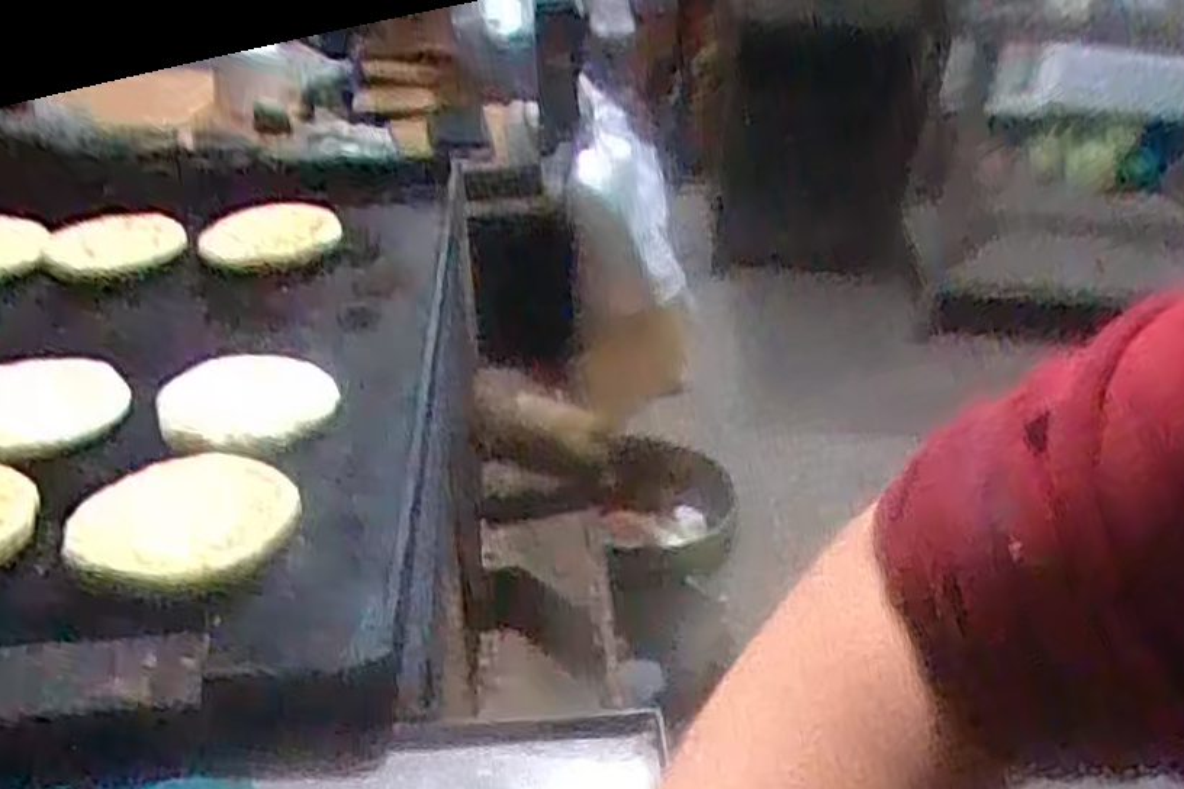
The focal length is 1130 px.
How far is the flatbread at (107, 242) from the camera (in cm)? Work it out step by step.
Endpoints: (43, 258), (187, 234)
True size ≈ 11.3 cm
Apparent size = √((187 − 43)² + (258 − 234)²) = 146 px
Depth = focal length × true size ÷ apparent size = 1130 × 11.3 ÷ 146 = 87.5 cm
